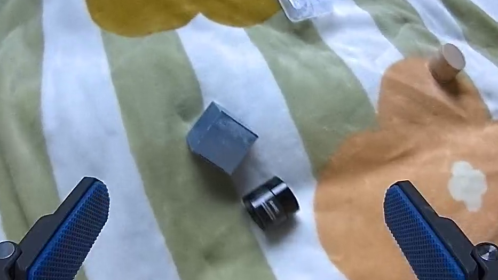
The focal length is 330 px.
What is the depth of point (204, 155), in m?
0.252
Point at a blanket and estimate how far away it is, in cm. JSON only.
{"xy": [58, 40], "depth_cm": 30.1}
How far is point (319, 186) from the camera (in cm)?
26.1
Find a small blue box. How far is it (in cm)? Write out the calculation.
Location: (219, 138)
Edge pixels: (196, 121), (244, 157)
Size in the image = √((244 - 196)² + (157 - 121)²) = 60 px
Real size ≈ 4.8 cm
Distance from the camera = focal length · real size / size in the image = 330 · 4.8 / 60 = 26.4 cm
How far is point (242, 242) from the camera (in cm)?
23.4
